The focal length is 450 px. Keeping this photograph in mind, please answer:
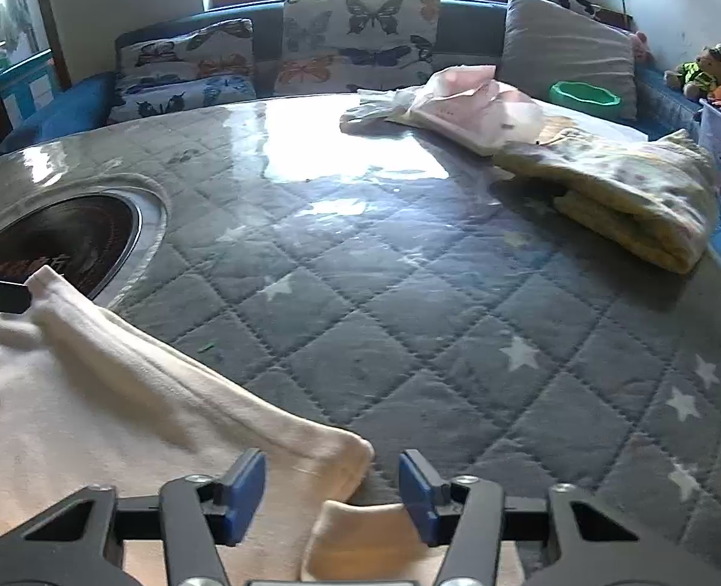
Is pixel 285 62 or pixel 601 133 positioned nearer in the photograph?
pixel 601 133

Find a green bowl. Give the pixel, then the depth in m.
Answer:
(584, 95), 1.397 m

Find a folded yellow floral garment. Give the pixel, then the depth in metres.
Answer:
(626, 200), 0.275 metres

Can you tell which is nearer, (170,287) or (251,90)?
(170,287)

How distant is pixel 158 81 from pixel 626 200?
181.1cm

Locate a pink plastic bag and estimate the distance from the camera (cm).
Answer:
(458, 104), 39.6 cm

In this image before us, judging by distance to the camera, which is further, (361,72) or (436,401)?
(361,72)

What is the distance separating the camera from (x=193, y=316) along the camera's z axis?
0.246m

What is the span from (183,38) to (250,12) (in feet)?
0.952

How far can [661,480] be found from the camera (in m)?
0.161

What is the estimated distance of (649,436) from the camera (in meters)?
0.179

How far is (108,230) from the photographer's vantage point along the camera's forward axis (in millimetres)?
333

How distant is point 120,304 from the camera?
10.12 inches

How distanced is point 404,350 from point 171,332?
130mm

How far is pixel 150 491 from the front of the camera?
162 millimetres

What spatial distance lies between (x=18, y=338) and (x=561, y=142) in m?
0.487

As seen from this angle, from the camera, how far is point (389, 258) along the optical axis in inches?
11.01

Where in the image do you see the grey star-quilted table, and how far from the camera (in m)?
(392, 296), 0.253 m

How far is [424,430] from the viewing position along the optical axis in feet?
0.621

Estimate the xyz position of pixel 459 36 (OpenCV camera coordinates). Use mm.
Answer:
(418, -1076, 1600)

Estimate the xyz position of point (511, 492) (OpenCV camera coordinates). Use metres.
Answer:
(0.065, 0.081, 0.165)
